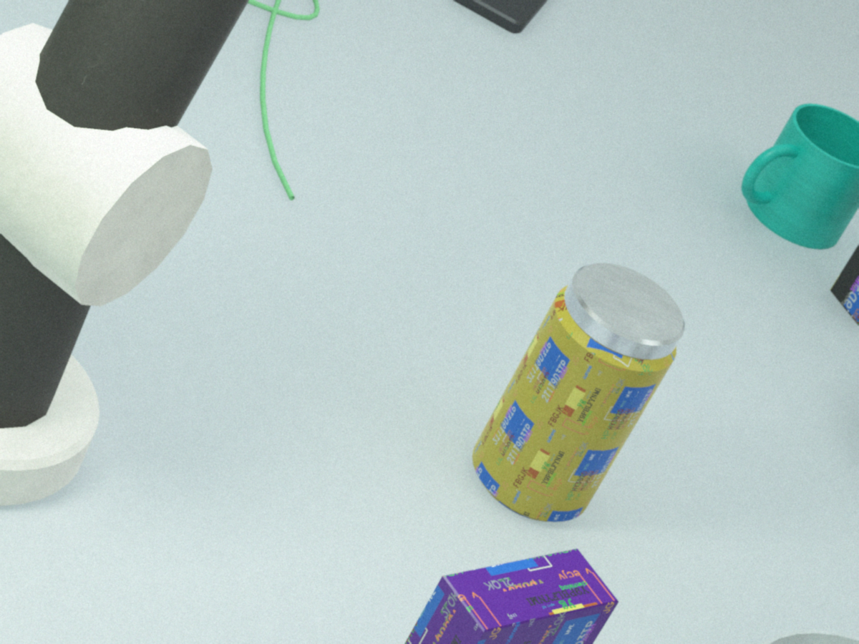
distance the mug at (x=807, y=178) and the jar at (x=578, y=392)
Use metres.
Answer: 0.50 m
How far back from the lens is the jar at (x=578, y=392)? Use metres.
Answer: 1.45 m
Could you estimate how far the mug at (x=807, y=178) is from the camera? Use metres.
Answer: 1.89 m
what's the real distance pixel (x=627, y=520) to pixel (x=273, y=331)
Use metres.
Answer: 0.26 m
